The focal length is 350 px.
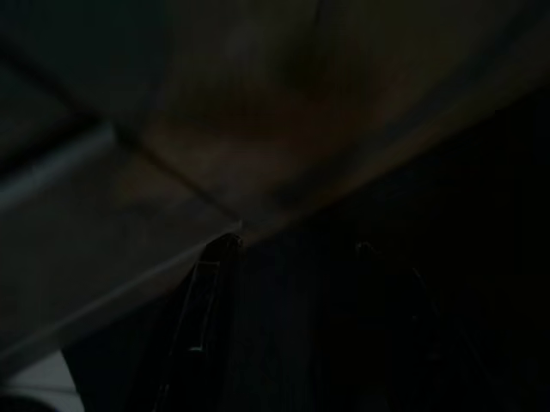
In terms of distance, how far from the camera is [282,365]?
126mm

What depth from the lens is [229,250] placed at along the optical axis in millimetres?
89

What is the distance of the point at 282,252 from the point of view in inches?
5.57

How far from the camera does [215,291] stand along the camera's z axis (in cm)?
7.6

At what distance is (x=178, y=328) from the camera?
2.66 inches

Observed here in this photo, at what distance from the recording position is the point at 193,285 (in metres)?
0.08

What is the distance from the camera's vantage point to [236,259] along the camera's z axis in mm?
89
